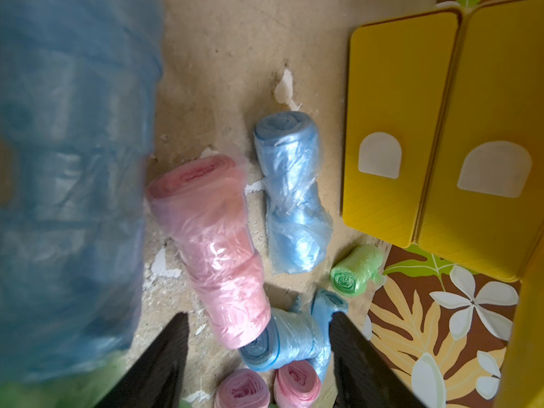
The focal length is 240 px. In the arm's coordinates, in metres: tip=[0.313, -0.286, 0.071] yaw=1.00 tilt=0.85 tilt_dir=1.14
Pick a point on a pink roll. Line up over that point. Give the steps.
Pink roll: at (216, 240)
Going straight down, the gripper lands at: (219, 292)
Error right in the image ≈ 0.000 m
Error up in the image ≈ 0.025 m
Image right, in the arm's axes = (cos(yaw), sin(yaw)) = (cos(1.00), sin(1.00)) = (0.540, 0.841)
Image up, in the arm's axes = (-sin(yaw), cos(yaw)) = (-0.841, 0.540)
Move = error right * image right + error up * image up = 0.000 * (0.540, 0.841) + 0.025 * (-0.841, 0.540) = (-0.021, 0.014) m
Target = tip + move = (0.313, -0.286) + (-0.021, 0.014) = (0.292, -0.272) m
Distance to move = sqrt((-0.021)^2 + 0.014^2) = 0.025 m
Lined up before the move (within 0.02 m)? 0.025 >= 0.02, so no
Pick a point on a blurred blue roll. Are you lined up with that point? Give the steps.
Blurred blue roll: at (65, 167)
Going straight down, the gripper lands at: (219, 292)
Error right in the image ≈ -0.043 m
Error up in the image ≈ 0.065 m
Image right, in the arm's axes = (cos(yaw), sin(yaw)) = (cos(1.00), sin(1.00)) = (0.540, 0.841)
Image up, in the arm's axes = (-sin(yaw), cos(yaw)) = (-0.841, 0.540)
Move = error right * image right + error up * image up = -0.043 * (0.540, 0.841) + 0.065 * (-0.841, 0.540) = (-0.078, -0.001) m
Target = tip + move = (0.313, -0.286) + (-0.078, -0.001) = (0.235, -0.287) m
Distance to move = sqrt((-0.078)^2 + (-0.001)^2) = 0.078 m
Lined up (within 0.02 m)? 0.078 >= 0.02, so no
